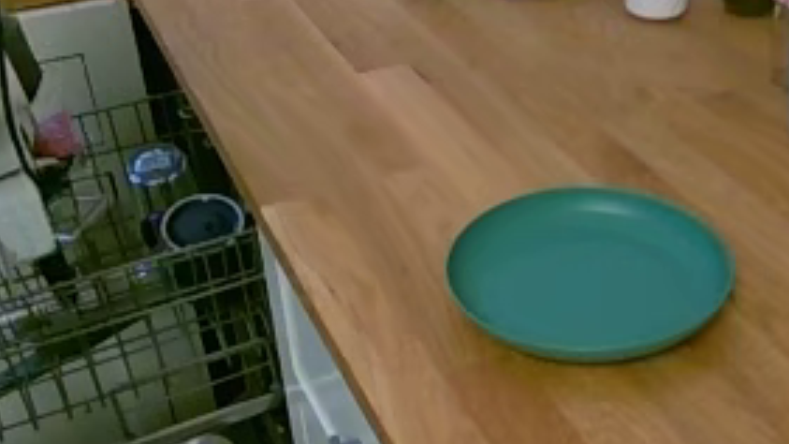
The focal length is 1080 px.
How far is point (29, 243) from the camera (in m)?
0.949
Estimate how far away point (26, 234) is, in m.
0.945
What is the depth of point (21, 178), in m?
0.936
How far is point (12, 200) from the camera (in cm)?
93.2
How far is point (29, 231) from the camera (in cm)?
94.6
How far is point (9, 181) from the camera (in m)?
0.933
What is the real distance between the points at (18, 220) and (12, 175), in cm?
3.9
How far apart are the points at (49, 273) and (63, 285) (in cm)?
2.1
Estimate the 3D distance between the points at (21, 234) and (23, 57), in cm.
16.6
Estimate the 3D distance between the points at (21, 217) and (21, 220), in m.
0.003
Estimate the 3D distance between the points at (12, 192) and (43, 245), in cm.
5.5
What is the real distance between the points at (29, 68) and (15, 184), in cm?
11.5
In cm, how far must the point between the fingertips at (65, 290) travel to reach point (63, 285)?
1.8
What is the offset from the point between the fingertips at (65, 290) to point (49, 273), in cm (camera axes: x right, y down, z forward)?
-0.2, -1.8, -3.1
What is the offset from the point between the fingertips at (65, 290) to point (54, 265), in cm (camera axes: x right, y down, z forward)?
0.4, -2.7, -3.3
